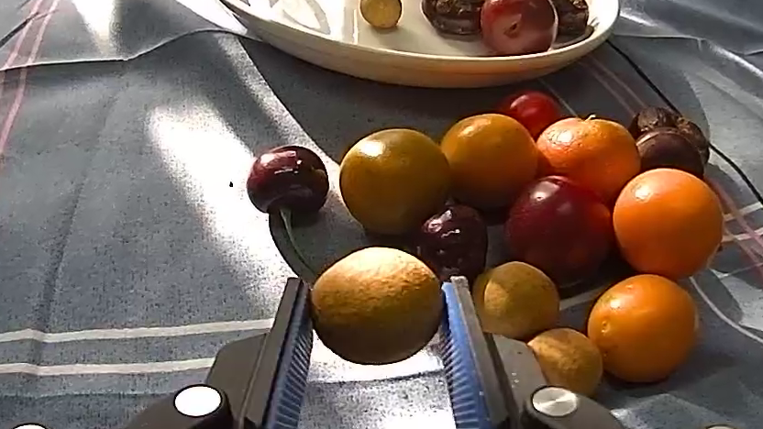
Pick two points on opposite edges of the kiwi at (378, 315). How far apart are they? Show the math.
Actual size ≈ 2.5 cm
Edges: (370, 248), (384, 364)
Apparent size = √((384 - 370)² + (364 - 248)²) = 117 px
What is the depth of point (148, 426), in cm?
7.2
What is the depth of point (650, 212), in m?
0.162
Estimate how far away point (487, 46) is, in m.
0.299
